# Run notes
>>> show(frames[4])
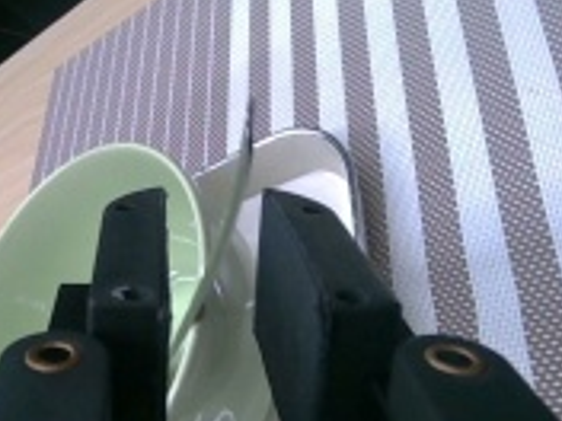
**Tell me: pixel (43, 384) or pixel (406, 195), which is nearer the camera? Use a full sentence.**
Between pixel (43, 384) and pixel (406, 195), the one closer to the camera is pixel (43, 384).

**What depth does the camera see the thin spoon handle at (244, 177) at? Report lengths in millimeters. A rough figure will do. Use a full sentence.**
In this image, the depth of the thin spoon handle at (244, 177) is roughly 252 mm.

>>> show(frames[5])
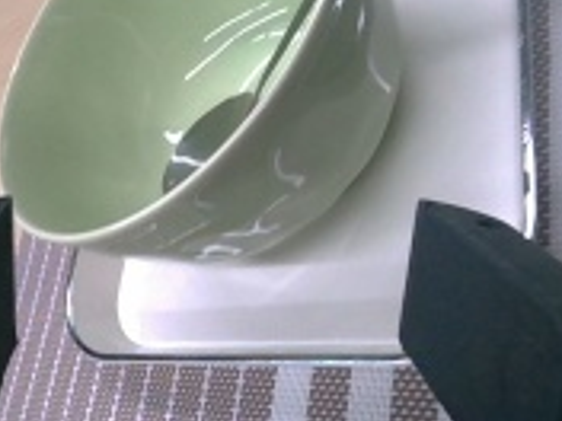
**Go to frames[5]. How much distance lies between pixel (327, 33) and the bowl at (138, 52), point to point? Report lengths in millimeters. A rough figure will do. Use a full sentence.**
The straight-line distance between pixel (327, 33) and the bowl at (138, 52) is 106 mm.

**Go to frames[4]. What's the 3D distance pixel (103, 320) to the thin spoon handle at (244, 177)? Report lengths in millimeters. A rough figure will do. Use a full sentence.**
A straight line from pixel (103, 320) to the thin spoon handle at (244, 177) would be 181 mm long.

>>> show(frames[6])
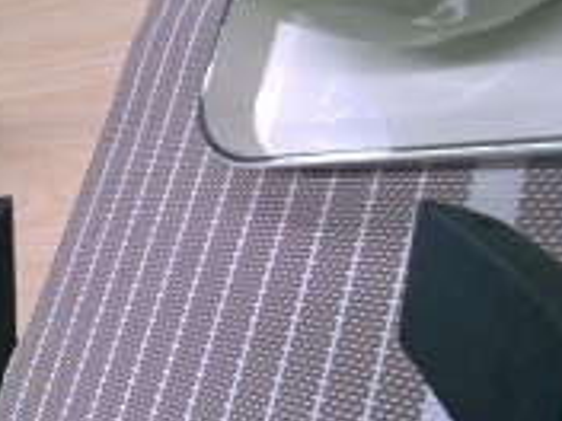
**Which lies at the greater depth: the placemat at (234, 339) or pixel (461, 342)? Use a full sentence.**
When the placemat at (234, 339) and pixel (461, 342) are compared by camera distance, the farther is the placemat at (234, 339).

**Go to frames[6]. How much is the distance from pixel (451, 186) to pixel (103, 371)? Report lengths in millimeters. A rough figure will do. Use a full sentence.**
A string stretched from pixel (451, 186) to pixel (103, 371) would measure 118 mm.

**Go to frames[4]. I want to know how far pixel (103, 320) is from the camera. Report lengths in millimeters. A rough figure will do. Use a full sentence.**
The estimated depth of pixel (103, 320) from the camera is 73 mm.

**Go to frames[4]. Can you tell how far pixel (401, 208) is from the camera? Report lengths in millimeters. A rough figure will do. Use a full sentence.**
The z-distance from the camera to pixel (401, 208) is 232 mm.

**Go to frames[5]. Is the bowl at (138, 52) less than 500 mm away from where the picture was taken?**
yes

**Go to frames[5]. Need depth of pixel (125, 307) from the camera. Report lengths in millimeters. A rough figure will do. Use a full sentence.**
The distance from the camera to pixel (125, 307) is 236 mm.

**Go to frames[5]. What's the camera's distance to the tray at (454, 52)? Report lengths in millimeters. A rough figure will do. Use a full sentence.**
By my estimate, the tray at (454, 52) is 199 mm from the camera.

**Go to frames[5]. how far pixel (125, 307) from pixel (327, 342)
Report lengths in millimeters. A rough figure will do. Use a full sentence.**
The distance of pixel (125, 307) from pixel (327, 342) is about 82 mm.

